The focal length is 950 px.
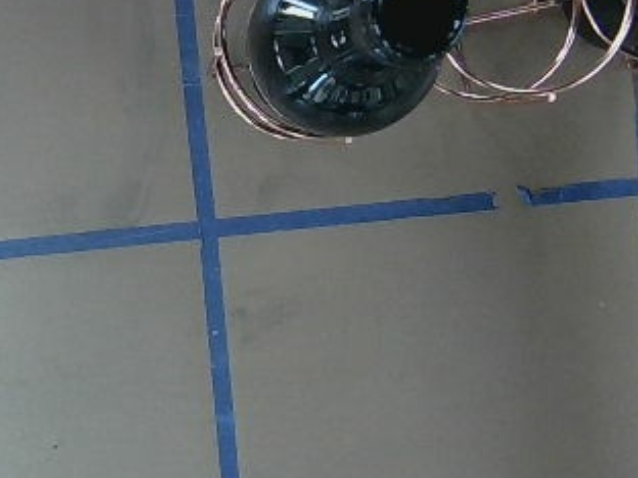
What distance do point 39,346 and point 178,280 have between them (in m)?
0.083

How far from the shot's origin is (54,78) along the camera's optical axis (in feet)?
1.590

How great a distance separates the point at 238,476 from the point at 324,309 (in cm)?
10.3

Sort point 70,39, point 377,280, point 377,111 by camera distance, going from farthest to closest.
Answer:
point 377,280 → point 70,39 → point 377,111

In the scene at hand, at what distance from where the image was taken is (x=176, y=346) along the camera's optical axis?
0.508 meters

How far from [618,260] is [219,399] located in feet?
0.749

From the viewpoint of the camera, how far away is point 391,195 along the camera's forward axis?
0.515m

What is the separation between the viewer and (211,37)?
1.617 ft

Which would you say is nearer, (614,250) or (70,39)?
(70,39)

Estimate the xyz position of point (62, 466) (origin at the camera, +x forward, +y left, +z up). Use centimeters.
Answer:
(50.7, 13.9, -12.4)

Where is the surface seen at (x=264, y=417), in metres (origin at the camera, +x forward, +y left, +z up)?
(0.519, 0.030, -0.097)

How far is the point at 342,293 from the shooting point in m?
0.518

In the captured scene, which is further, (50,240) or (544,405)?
(544,405)

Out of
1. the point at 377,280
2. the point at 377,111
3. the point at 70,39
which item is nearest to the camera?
the point at 377,111

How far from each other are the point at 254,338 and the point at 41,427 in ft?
0.411

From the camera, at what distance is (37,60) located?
483mm

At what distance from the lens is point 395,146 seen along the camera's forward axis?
51.3cm

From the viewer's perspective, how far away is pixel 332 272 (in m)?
0.516

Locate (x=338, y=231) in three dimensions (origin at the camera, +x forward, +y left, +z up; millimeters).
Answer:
(514, -10, 4)

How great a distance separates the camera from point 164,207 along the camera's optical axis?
0.500m

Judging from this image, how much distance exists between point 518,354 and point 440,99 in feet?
0.476

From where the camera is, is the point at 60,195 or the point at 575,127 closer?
the point at 60,195
